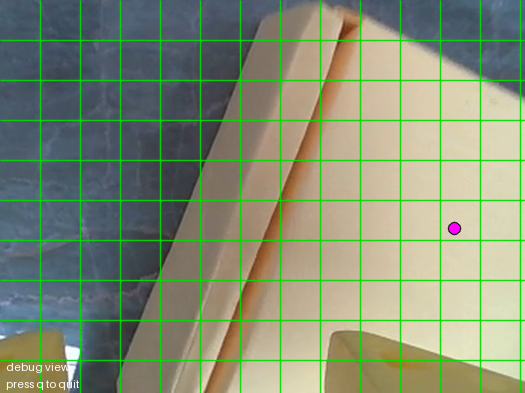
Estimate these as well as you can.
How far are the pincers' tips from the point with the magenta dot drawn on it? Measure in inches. 2.3 in
